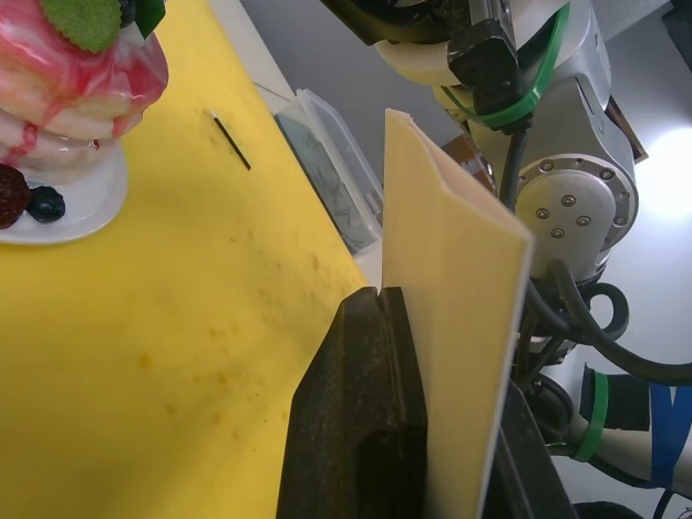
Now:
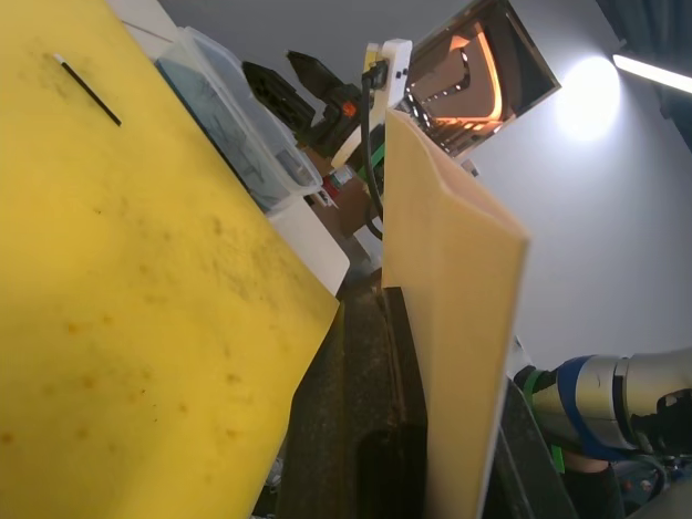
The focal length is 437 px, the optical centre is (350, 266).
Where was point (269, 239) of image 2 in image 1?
[355, 279]
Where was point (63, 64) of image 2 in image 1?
[215, 119]
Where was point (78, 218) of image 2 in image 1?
[219, 244]
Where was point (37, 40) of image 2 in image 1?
[199, 99]
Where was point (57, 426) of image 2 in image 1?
[202, 409]
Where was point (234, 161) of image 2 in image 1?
[329, 205]
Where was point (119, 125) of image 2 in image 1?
[249, 169]
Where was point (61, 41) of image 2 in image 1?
[214, 100]
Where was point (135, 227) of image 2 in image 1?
[257, 256]
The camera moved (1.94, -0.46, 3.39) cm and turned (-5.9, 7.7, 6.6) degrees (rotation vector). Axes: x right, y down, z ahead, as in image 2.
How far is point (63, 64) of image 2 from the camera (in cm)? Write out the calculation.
Match in image 1: (215, 119)
Lens distortion: small
With the camera's turn undone = (215, 119) rotated by (5.9, -7.7, -6.6) degrees = (120, 79)
Disparity in x = 120 - 63 = 57 px
Pixels from centre = 120 - 350 = -230 px
Depth = (focal length × move right - pixels from centre × move ahead) / disparity = (437 × 1.94 - (-230) × 3.39) / 57 = (847.78 - (-779.7)) / 57 = 1627.48 / 57 = 28.6 cm
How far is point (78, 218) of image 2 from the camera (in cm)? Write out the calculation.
Match in image 1: (219, 244)
Lens distortion: small
With the camera's turn undone = (219, 244) rotated by (5.9, -7.7, -6.6) degrees = (146, 216)
Disparity in x = 146 - 78 = 68 px
Pixels from centre = 146 - 350 = -204 px
Depth = (focal length × move right - pixels from centre × move ahead) / disparity = (437 × 1.94 - (-204) × 3.39) / 68 = (847.78 - (-691.56)) / 68 = 1539.34 / 68 = 22.6 cm
